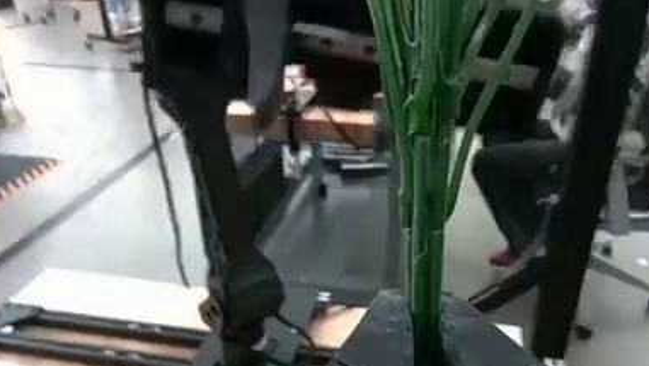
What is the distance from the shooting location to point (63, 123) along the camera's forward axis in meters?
4.012

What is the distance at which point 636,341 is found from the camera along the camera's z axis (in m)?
1.948

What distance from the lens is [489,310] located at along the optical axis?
55.4 cm

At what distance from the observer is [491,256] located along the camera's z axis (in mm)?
2362

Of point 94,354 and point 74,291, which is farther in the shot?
point 74,291

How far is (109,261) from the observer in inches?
97.63

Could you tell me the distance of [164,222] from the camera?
9.088ft

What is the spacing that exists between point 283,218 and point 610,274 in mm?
1457

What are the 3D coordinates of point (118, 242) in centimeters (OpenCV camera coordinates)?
(-93.8, 27.8, 260.9)

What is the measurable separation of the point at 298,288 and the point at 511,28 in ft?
2.139

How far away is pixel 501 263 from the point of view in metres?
2.264

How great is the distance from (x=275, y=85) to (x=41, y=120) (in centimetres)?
431.3

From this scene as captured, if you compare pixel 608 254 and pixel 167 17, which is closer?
pixel 167 17

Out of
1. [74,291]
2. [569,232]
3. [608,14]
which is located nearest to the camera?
[608,14]

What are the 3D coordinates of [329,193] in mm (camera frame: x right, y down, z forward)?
(32, 55, 2826)

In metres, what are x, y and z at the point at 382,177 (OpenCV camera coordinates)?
(0.299, -0.023, 2.805)

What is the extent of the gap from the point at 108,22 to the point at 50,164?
246.6cm

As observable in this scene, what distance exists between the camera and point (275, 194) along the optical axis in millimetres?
2580

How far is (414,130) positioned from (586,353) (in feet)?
7.009

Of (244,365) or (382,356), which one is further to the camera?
(244,365)

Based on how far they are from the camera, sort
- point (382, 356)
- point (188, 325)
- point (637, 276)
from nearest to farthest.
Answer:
1. point (382, 356)
2. point (188, 325)
3. point (637, 276)

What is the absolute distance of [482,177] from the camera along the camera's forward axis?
2064 millimetres

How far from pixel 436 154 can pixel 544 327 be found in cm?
52.2
